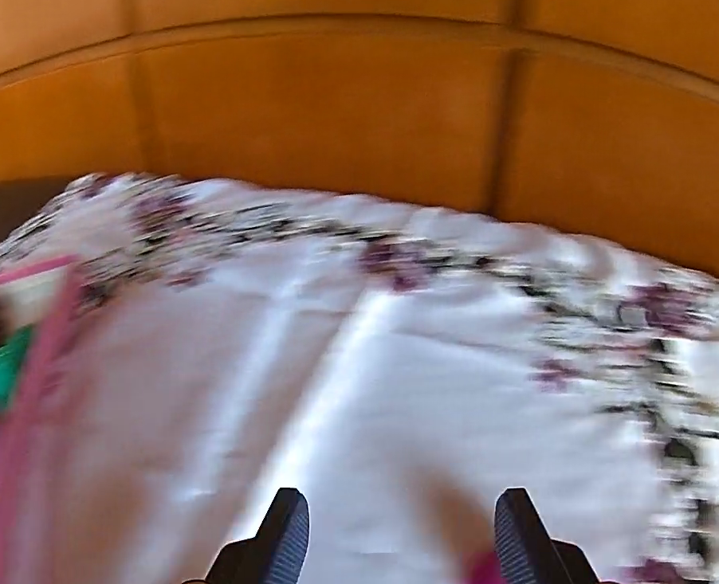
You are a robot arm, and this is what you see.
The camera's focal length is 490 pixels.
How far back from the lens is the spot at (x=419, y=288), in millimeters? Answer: Around 333mm
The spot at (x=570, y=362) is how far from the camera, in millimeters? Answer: Around 281mm
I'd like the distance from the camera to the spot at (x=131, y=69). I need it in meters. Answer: Around 0.462m
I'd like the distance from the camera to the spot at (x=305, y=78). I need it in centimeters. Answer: Around 42.8cm
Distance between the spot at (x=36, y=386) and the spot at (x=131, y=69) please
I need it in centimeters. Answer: Around 37.7cm
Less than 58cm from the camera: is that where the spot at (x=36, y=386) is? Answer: Yes
